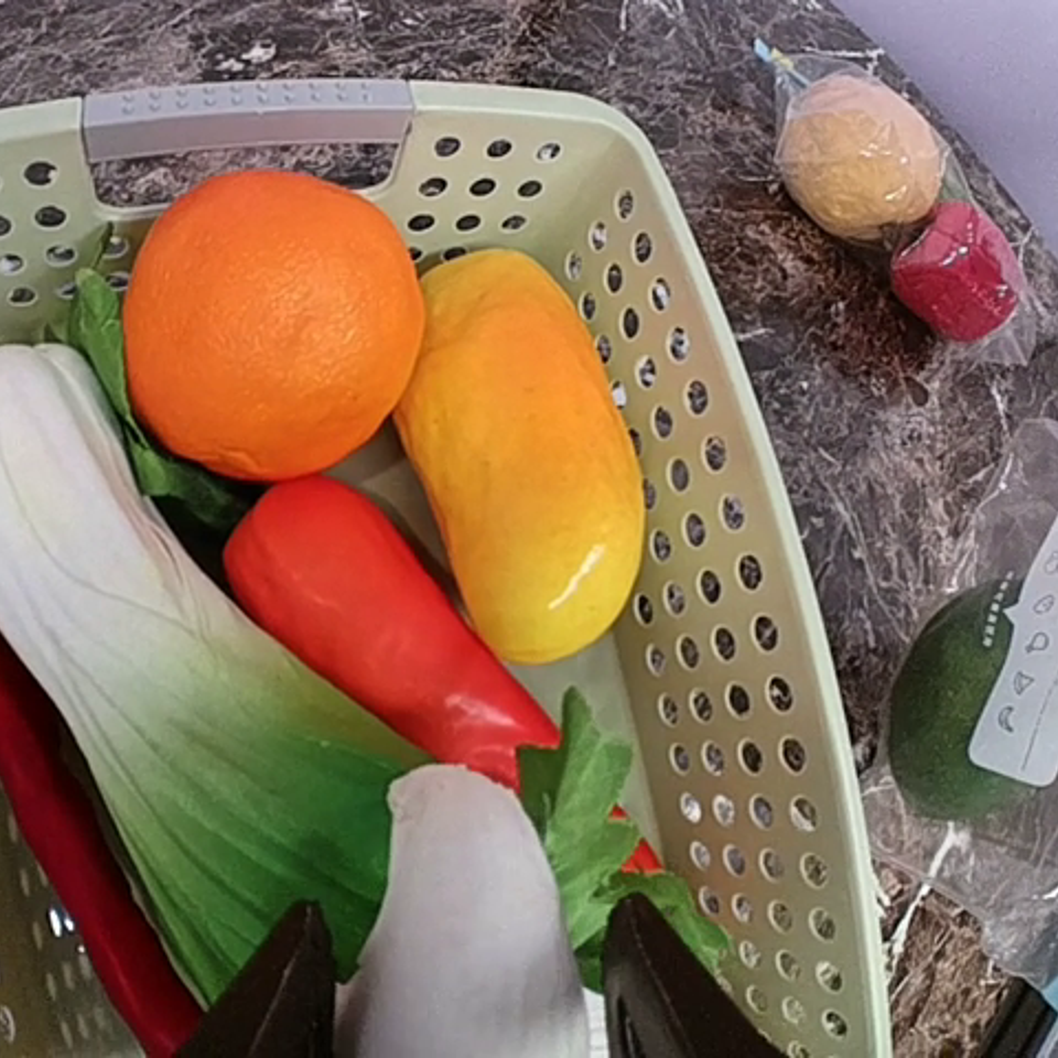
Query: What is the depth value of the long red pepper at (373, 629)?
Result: 17.2 centimeters.
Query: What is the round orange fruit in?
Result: A pale green basket
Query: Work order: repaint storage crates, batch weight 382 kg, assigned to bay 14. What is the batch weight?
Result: 382 kg
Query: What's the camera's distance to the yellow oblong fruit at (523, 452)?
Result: 17.8 centimeters.
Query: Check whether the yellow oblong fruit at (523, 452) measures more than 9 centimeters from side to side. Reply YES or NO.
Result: NO.
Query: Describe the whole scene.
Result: A pale green basket with holes in its sides holds an orange, a yellow oblong fruit, red peppers and a white-and-green leafy vegetable. It sits on a dark, marbled surface, with a few plastic-wrapped items to its right. Two dark gripper fingers come in at the bottom, around a whitish object.
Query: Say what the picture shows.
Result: A gripper's dark fingers reach around a whitish item in a basket of what look like fruits and vegetables.
